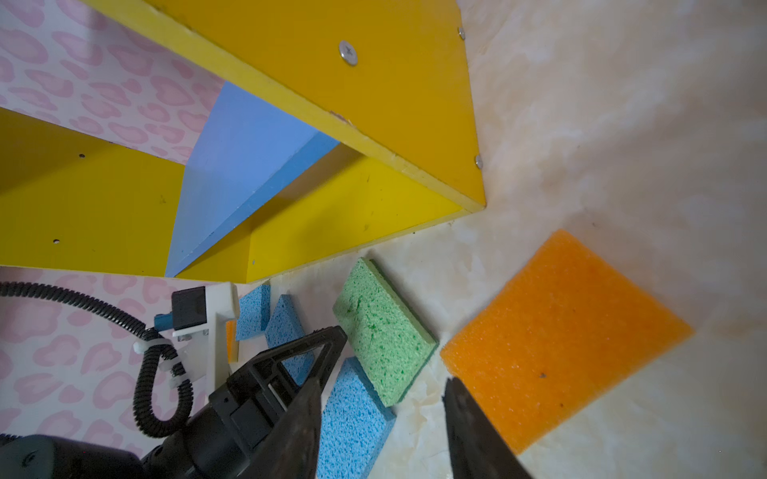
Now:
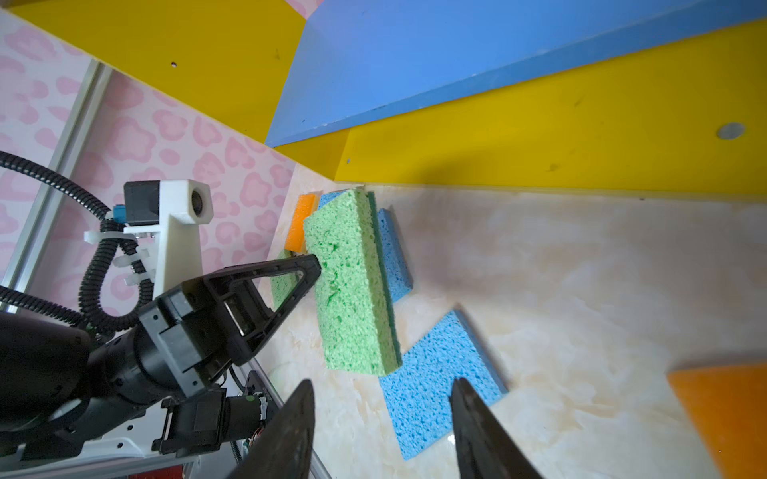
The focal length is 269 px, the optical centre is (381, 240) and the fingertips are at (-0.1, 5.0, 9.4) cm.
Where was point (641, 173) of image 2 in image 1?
[405, 217]
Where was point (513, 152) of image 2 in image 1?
[346, 222]
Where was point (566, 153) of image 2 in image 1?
[369, 214]
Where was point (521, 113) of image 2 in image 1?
[343, 193]
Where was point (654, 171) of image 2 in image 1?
[410, 213]
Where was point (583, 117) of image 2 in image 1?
[371, 188]
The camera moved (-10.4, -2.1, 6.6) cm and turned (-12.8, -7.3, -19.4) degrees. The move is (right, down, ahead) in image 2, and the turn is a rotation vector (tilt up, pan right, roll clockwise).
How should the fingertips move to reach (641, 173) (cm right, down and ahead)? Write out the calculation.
Same point in image 1: (405, 217)
Lens distortion: small
Corrected for the turn = (405, 217) rotated by (12.8, 7.3, 19.4) degrees = (459, 170)
Disparity in x = 459 − 641 = -182 px
Pixels from centre = 459 − 381 = 78 px
Depth = (focal length × move right − pixels from centre × move ahead) ÷ disparity = (269 × (-10.4) − 78 × 6.6) ÷ (-182) = (-2797.6 − 514.8) ÷ (-182) = -3312.4 ÷ (-182) = 18.2 cm
Right of the camera ≈ 17.6 cm
Down from the camera ≈ -4.3 cm
From the fingertips = (right, down, depth) − fingertips = (17.6, -4.3, 18.2) − (-0.1, 5.0, 9.4) = (17.7, -9.3, 8.8) cm
Is that point where the fingertips would close? no
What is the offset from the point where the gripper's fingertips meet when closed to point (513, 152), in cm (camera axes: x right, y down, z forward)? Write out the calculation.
Same point in image 1: (346, 222)
Lens distortion: small
Corrected for the turn = (346, 222) rotated by (12.8, 7.3, 19.4) degrees = (398, 156)
Disparity in x = 398 − 513 = -115 px
Pixels from centre = 398 − 381 = 17 px
Depth = (focal length × move right − pixels from centre × move ahead) ÷ disparity = (269 × (-10.4) − 17 × 6.6) ÷ (-115) = (-2797.6 − 112.2) ÷ (-115) = -2909.8 ÷ (-115) = 25.3 cm
Right of the camera ≈ 12.5 cm
Down from the camera ≈ -7.8 cm
From the fingertips = (right, down, depth) − fingertips = (12.5, -7.8, 25.3) − (-0.1, 5.0, 9.4) = (12.6, -12.8, 15.9) cm
Is that point where the fingertips would close? no
